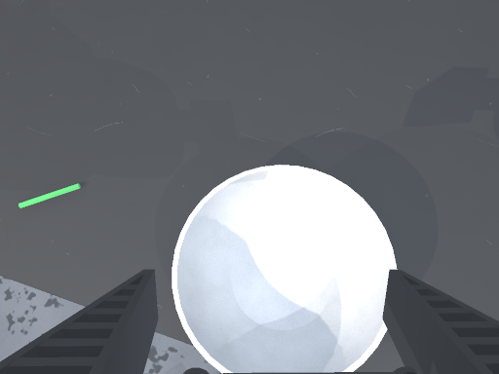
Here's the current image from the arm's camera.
the driver bit at (49,196) lateral offset from the fingertips - 155 mm to the left.
the driver bit at (49,196) offset from fingertips along pointing direction - 172 mm.
jaw tip to the bowl at (283,274) distance - 141 mm.
left or right from the jaws to pixel (351,247) - Right.
pixel (320,104) forward separation from the fingertips along the tool axis - 204 mm.
pixel (108,166) forward offset from the gripper tips along the tool axis - 187 mm.
gripper-frame in-plane end effector move to pixel (320,104) - 53 mm to the right and 36 mm up.
pixel (108,166) lateral displacement from the fingertips - 113 mm to the left.
